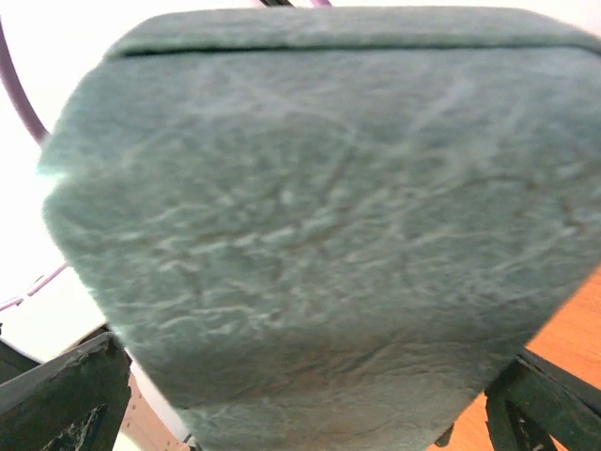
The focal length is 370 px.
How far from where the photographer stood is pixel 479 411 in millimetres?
368

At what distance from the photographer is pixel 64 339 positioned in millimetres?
308

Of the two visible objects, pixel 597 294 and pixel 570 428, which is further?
pixel 597 294

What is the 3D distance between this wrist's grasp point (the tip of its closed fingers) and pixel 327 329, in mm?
42

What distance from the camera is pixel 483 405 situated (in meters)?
0.37

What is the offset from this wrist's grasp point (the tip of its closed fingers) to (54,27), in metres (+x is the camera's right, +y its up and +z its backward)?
(-0.411, 0.360, -0.511)

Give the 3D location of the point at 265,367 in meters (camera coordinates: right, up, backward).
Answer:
(-0.006, -0.026, -0.066)

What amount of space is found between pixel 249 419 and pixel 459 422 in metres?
0.38

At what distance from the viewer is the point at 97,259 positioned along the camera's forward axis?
0.04m

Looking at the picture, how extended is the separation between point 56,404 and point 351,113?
0.247 ft

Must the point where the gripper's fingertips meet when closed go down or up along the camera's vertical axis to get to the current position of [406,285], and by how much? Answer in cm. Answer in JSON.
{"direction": "up", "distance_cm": 2.4}

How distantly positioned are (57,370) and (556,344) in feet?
1.35

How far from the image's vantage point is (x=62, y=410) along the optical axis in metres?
0.07

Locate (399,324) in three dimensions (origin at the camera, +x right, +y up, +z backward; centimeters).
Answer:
(1.6, -1.6, -5.8)

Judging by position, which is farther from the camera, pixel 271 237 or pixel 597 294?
pixel 597 294

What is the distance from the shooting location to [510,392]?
8.2 cm

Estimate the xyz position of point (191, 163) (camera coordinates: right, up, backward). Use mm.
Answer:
(-11, 6, -39)

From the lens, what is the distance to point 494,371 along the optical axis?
75mm

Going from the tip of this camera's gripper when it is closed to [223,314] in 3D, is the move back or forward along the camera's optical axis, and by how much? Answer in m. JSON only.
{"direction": "back", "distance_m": 0.042}

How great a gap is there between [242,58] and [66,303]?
326 mm

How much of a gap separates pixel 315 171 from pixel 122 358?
8.1 centimetres

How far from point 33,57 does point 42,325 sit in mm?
527

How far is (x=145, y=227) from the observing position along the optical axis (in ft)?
0.14

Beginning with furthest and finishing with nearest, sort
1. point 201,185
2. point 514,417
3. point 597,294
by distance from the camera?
point 597,294 → point 514,417 → point 201,185

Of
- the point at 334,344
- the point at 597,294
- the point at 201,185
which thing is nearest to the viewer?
the point at 201,185

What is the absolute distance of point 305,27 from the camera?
4.7cm

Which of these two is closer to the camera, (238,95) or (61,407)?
(238,95)
